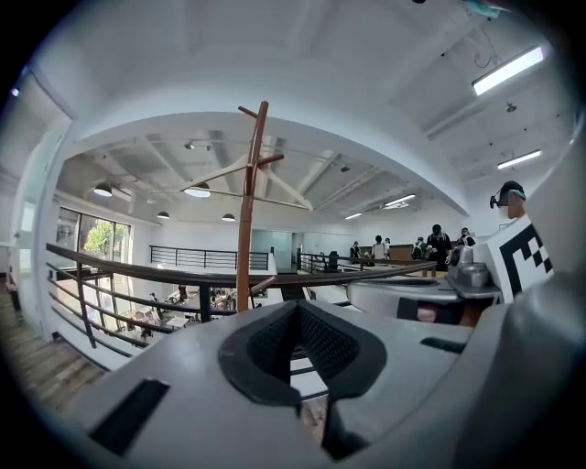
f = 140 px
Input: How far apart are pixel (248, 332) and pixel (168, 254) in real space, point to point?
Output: approximately 274.1 inches
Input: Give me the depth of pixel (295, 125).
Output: approximately 38.7 inches
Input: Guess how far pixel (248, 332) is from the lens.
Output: approximately 2.4 inches
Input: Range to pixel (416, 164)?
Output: approximately 56.7 inches
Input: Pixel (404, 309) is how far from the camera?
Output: approximately 3.4 inches
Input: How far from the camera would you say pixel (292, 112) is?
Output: approximately 37.7 inches
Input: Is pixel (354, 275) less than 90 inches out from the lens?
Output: yes
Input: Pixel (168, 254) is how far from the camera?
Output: approximately 179.9 inches
